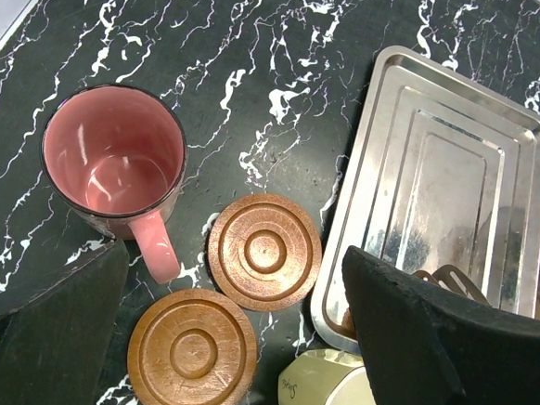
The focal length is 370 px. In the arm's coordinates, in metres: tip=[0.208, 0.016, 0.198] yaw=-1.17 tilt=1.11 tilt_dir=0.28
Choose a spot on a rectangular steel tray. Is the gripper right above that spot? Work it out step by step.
Rectangular steel tray: pixel (441, 189)
Spot straight below the gripper: (187, 272)
Error right in the picture ~ 0.279 m
Error up in the picture ~ 0.096 m
Picture right, in the arm's axes = (cos(yaw), sin(yaw)) = (cos(-1.17), sin(-1.17)) = (0.390, -0.921)
Picture up, in the arm's axes = (-sin(yaw), cos(yaw)) = (0.921, 0.390)
Move = error right * picture right + error up * picture up = 0.279 * (0.390, -0.921) + 0.096 * (0.921, 0.390) = (0.197, -0.220) m
Goal = tip + move = (0.208, 0.016) + (0.197, -0.220) = (0.405, -0.204) m
Length of the move = sqrt(0.197**2 + (-0.220)**2) = 0.295 m
Lined up (within 0.02 m)? 0.295 >= 0.02, so no
